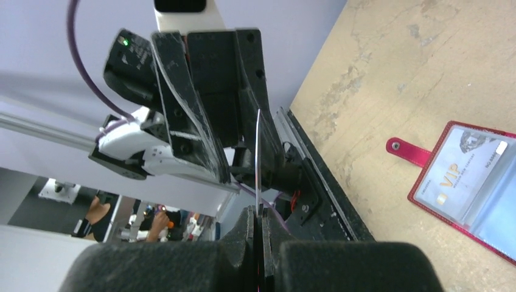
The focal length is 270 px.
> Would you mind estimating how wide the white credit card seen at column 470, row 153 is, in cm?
Approximately 5.2 centimetres.
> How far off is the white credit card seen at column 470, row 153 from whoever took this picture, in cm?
The depth is 26.5 centimetres.
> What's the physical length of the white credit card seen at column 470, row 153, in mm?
around 90 millimetres
